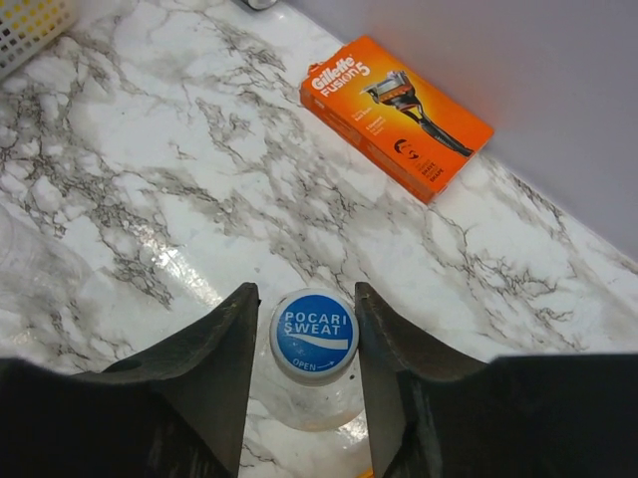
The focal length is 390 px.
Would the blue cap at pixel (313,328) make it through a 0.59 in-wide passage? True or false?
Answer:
false
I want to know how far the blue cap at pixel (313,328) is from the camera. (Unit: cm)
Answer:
13.0 cm
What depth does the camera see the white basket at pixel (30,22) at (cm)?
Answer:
38.1 cm
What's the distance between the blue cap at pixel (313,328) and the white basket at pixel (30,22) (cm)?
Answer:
45.0 cm
